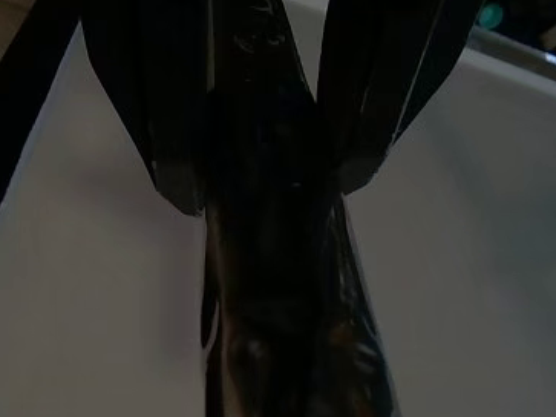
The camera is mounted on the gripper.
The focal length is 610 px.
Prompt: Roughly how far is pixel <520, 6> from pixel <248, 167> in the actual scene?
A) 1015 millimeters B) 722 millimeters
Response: B

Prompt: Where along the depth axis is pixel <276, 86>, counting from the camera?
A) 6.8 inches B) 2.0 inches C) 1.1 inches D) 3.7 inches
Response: D

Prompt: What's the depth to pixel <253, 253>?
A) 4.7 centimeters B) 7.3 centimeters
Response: B

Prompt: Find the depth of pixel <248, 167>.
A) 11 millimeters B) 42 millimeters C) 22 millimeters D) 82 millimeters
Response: D

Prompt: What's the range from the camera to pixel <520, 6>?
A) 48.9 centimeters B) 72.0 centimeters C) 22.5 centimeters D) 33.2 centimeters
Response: B

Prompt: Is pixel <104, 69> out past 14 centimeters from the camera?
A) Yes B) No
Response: B

